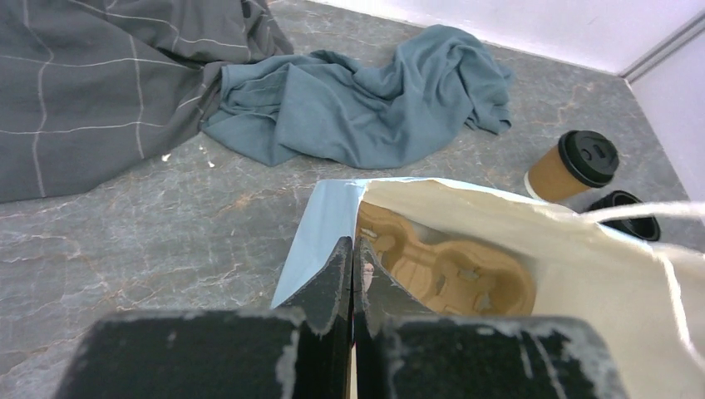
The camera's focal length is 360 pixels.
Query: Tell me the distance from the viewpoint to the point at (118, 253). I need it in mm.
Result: 339 mm from the camera.
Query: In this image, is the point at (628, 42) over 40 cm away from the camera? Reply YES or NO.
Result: YES
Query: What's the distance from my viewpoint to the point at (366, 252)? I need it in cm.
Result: It's about 12.4 cm away.
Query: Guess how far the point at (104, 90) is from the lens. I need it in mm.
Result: Approximately 382 mm.
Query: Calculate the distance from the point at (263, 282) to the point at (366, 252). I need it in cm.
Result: The distance is about 27.5 cm.
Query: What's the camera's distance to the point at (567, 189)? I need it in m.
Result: Estimated at 0.504 m.
